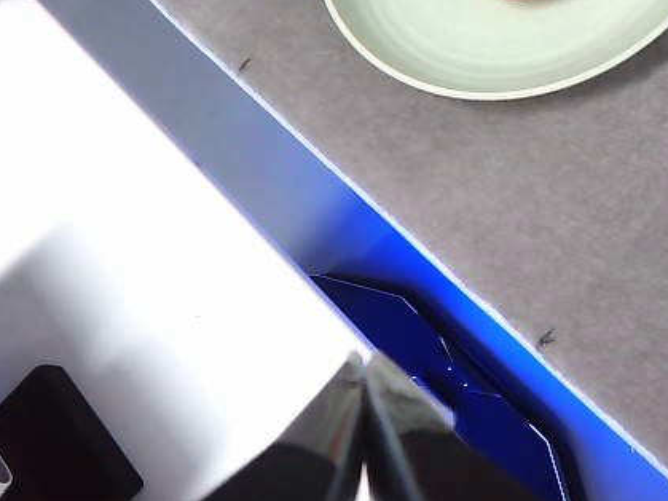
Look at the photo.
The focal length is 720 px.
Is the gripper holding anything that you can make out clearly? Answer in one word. No
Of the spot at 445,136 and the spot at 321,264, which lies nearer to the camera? the spot at 445,136
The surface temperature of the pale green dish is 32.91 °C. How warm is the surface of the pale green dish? 32.91 °C
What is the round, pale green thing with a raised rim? It looks like a plate or shallow dish.
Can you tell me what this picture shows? It is a close view from above of a grey surface with part of a round dish, beside a bright white area and a strip that turns vivid blue, with blurry gripper tips at the bottom edge.
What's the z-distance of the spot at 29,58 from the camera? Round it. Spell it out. forty-five centimetres
